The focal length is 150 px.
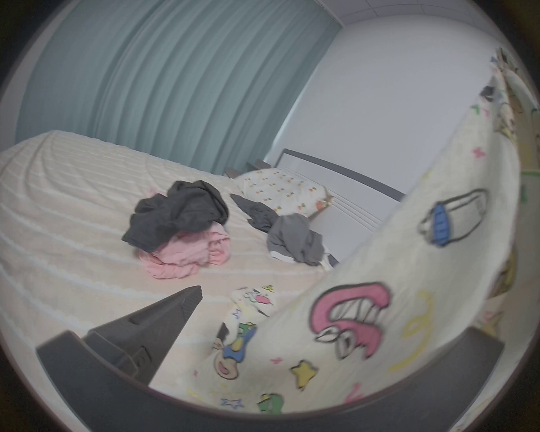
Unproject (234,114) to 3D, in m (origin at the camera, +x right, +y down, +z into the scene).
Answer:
(-0.325, -0.953, 1.186)

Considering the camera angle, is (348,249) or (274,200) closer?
(348,249)

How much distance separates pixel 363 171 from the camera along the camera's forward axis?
66.2 cm

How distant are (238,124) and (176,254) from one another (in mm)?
1412

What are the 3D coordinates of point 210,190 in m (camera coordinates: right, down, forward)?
(-0.168, -0.072, 0.395)

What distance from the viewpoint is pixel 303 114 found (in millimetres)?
1190

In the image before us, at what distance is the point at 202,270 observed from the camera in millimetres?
308

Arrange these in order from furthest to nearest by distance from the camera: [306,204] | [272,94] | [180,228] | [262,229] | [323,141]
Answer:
[272,94]
[323,141]
[306,204]
[262,229]
[180,228]

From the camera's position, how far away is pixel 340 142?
0.81m

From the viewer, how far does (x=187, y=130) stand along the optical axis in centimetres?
107.0

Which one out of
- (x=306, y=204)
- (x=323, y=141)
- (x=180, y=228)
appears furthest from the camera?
(x=323, y=141)

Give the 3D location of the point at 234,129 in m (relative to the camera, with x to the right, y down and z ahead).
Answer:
(-0.342, -0.851, 1.286)

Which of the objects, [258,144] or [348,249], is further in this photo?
[258,144]

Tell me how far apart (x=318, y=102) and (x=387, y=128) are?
0.74 m

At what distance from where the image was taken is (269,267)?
1.442 feet

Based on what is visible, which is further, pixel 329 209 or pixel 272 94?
pixel 272 94

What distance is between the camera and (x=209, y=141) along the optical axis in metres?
1.22

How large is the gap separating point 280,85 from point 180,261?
173.4 cm

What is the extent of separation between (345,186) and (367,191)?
0.431ft

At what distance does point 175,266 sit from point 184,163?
1.27 m

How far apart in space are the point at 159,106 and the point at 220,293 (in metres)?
1.47

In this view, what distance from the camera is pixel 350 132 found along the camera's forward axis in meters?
0.76

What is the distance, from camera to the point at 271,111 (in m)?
1.32
